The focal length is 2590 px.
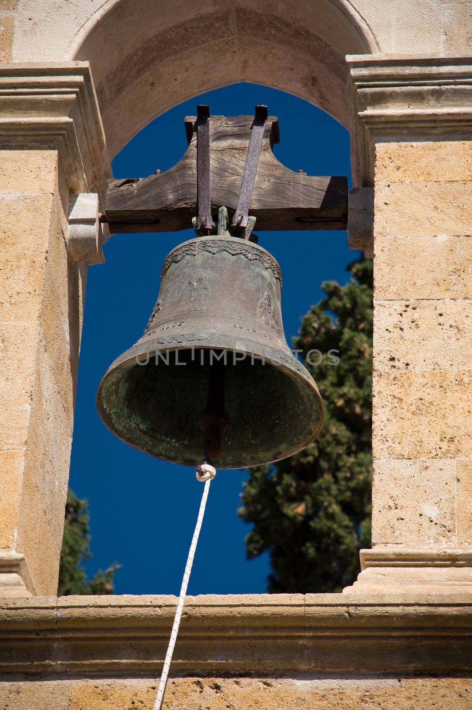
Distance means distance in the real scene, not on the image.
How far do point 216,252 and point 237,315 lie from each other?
504mm

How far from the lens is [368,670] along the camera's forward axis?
7.39 metres

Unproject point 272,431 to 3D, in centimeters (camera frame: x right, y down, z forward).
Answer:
(14, 29, 970)

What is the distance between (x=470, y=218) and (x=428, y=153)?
45 centimetres

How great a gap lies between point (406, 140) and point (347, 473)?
44.7 ft

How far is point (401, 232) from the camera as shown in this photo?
934 centimetres

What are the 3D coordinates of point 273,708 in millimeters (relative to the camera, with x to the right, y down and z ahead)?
(107, 997, 7320)

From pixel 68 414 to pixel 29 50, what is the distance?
5.01ft

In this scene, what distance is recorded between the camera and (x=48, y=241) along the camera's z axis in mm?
9594

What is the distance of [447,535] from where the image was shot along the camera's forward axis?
26.5 feet

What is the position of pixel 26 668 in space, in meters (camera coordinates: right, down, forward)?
(-0.61, 0.92, 7.58)

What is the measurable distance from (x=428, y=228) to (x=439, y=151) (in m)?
0.50

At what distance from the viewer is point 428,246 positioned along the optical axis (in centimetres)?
924

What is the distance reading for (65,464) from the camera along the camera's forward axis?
991 centimetres

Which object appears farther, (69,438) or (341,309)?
(341,309)

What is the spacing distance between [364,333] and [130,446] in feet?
52.7

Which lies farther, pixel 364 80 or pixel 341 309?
pixel 341 309

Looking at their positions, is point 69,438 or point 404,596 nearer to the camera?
point 404,596

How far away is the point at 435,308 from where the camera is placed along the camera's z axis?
8.95 m

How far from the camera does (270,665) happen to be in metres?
7.45

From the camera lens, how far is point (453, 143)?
9758mm

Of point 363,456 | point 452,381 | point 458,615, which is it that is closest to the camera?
point 458,615

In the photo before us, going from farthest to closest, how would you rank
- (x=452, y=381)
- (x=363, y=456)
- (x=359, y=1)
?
(x=363, y=456) → (x=359, y=1) → (x=452, y=381)
